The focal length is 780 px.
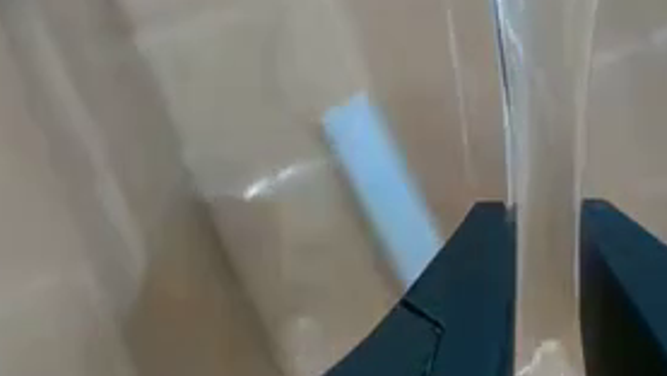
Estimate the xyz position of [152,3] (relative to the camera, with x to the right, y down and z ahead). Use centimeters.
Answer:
(-3.3, -3.4, 15.1)

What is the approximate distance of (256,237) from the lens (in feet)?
0.495

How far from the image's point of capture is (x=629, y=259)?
84mm

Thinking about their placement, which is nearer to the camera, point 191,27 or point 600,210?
point 600,210

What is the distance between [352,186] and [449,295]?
7.2 centimetres

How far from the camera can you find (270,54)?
0.149 m

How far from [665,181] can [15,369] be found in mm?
123

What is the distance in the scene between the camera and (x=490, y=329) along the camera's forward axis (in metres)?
0.071

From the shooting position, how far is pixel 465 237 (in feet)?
0.304

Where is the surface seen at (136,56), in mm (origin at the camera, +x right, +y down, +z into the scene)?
(-36, -24, 152)

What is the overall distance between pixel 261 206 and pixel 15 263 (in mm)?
45

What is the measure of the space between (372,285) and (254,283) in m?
0.022

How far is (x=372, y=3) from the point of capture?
14.7 centimetres

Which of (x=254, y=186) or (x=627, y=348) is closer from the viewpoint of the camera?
(x=627, y=348)

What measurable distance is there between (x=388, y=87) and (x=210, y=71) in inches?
1.30

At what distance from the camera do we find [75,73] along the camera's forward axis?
15.3cm

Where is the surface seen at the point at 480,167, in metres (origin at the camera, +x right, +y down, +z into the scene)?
(0.028, -0.004, 0.145)

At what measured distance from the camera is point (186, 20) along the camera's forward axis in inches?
5.93

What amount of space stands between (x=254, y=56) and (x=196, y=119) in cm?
1.6

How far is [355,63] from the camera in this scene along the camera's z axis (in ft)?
0.486

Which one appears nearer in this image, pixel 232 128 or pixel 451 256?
pixel 451 256
